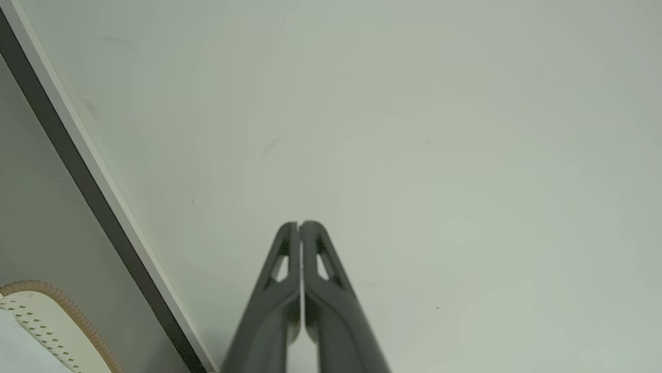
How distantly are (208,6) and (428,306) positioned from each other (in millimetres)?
645

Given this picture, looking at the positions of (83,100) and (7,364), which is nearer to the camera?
(7,364)

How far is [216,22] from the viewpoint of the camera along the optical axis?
504mm

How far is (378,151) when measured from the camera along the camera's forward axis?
58.7cm

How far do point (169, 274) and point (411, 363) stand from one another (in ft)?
1.818

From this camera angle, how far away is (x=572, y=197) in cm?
61.8

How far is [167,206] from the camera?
0.637 metres

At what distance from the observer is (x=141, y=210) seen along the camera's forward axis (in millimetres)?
641

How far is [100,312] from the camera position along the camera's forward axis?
1.961 ft

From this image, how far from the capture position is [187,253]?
682mm

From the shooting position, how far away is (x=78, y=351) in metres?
0.416

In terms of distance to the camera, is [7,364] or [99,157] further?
[99,157]

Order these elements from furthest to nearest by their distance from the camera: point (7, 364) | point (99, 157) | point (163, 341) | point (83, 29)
point (163, 341)
point (99, 157)
point (83, 29)
point (7, 364)

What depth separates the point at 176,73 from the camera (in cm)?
53.4

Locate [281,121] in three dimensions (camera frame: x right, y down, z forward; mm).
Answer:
(-76, -100, 567)

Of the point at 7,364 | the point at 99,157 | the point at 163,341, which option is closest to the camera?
the point at 7,364

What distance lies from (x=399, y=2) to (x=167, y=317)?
731 mm

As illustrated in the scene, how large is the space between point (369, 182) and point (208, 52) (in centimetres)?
31.9

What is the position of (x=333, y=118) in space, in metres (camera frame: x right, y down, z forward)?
(0.004, -0.102, 0.565)

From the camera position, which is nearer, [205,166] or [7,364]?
[7,364]

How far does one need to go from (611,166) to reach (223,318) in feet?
2.463

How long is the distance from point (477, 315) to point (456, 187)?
0.293 m

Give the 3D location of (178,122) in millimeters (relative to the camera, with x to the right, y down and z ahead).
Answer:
(-243, -103, 567)
